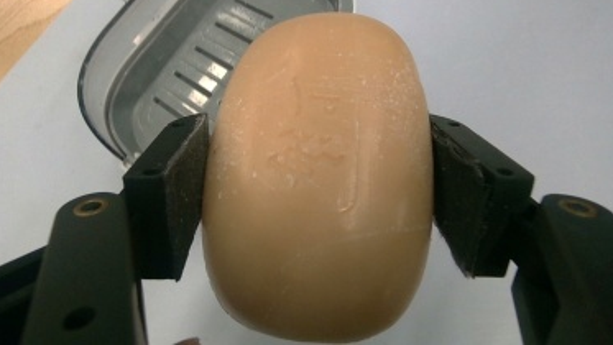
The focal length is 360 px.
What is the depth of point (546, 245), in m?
0.066
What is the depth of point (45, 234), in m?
0.190
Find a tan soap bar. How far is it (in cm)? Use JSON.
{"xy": [316, 216], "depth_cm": 7.7}
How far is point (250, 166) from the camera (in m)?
0.084
